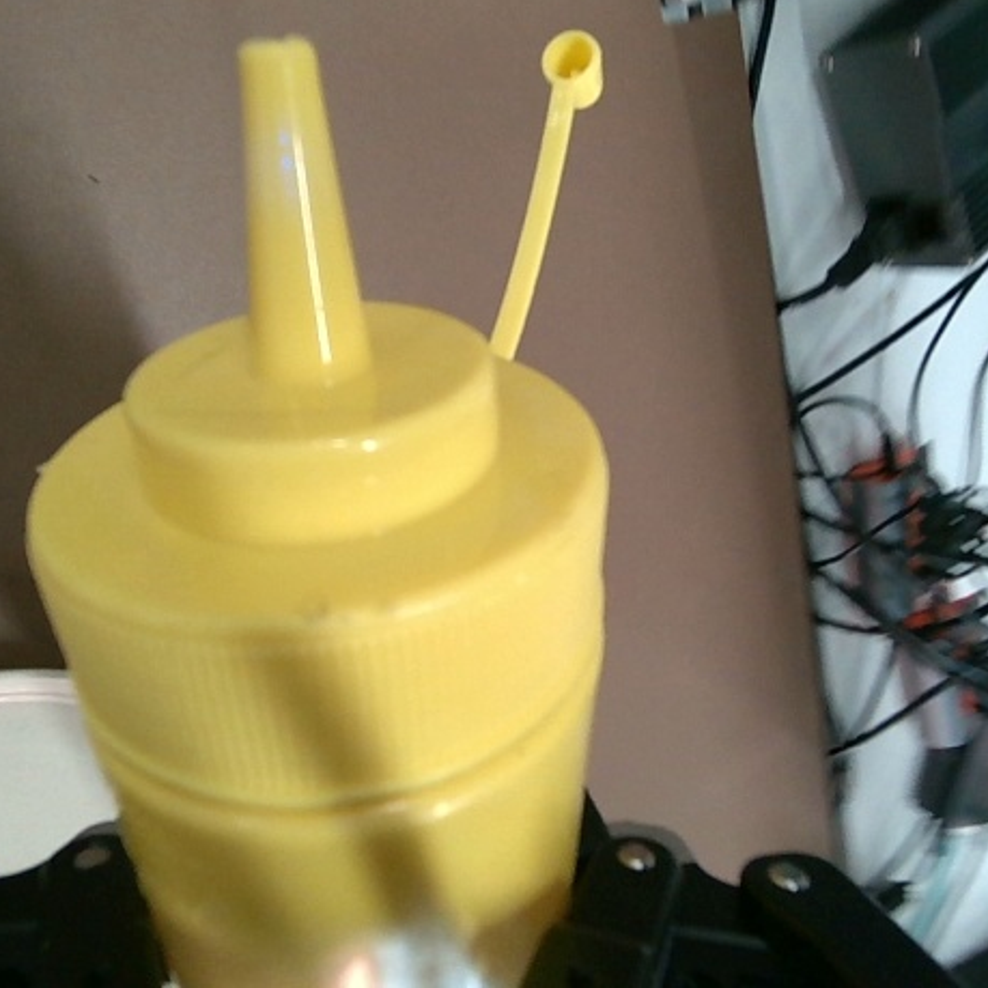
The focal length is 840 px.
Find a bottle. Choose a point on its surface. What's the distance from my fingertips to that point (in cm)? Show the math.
Where the fingertips would meet: at (406, 777), depth ~ 16.4 cm
Bottle: at (326, 601), depth ~ 6.3 cm
Forward = object depth - fingertip depth = 6.3 - 16.4 = -10.1 cm
Right of the fingertips ~ 0.1 cm
Down from the fingertips ~ -5.0 cm
Total distance = sqrt(forward**2 + right**2 + down**2) = sqrt((-10.1)**2 + 0.1**2 + (-5.0)**2) = 11.3 cm
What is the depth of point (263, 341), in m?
0.075
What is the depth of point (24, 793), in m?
0.301
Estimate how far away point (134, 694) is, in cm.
6.8
